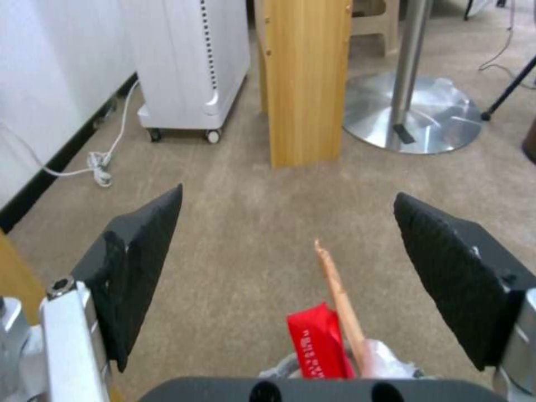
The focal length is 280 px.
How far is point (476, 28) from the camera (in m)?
1.488
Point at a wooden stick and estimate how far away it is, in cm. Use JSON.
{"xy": [343, 306], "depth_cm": 26.2}
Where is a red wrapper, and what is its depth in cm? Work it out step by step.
Pixel: (313, 327)
Edge pixels: (296, 352), (341, 339)
Size in the image = √((341 - 296)² + (352 - 339)²) = 47 px
Real size ≈ 3.9 cm
Distance from the camera = focal length · real size / size in the image = 280 · 3.9 / 47 = 23.2 cm
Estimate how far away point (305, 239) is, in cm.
70.9
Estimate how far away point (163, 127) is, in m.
1.048
